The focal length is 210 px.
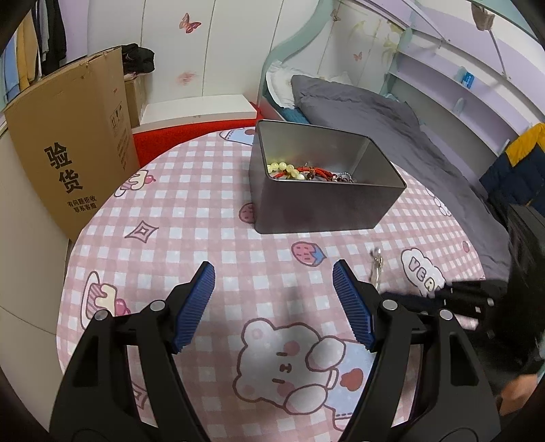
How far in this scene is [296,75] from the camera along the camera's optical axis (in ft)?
3.488

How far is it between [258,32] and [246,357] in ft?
4.625

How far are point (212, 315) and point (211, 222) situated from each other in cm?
8.5

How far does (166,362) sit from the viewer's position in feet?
0.149

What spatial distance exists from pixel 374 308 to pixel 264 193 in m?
0.111

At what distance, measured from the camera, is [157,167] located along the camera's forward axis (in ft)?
0.727

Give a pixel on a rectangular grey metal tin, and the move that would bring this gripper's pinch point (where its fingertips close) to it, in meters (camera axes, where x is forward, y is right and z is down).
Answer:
[324,207], offset (0.046, 0.043, -0.037)

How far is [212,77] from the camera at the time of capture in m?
1.064

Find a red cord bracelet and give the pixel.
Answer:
(308, 170)

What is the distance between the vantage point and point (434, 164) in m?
0.865

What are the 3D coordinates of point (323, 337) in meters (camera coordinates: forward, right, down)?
(0.139, 0.039, 0.099)

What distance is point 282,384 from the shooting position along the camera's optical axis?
110 mm

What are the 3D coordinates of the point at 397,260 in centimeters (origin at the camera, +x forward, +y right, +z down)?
(19.9, 13.7, 5.7)

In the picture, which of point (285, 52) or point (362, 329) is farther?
point (285, 52)

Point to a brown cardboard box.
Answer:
[75, 149]

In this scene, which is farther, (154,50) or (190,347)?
(154,50)

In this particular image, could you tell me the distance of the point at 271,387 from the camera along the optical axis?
0.107 m

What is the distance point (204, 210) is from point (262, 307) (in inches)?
4.17

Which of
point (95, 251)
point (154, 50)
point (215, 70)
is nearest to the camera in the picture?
point (95, 251)

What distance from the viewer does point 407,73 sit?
1249mm
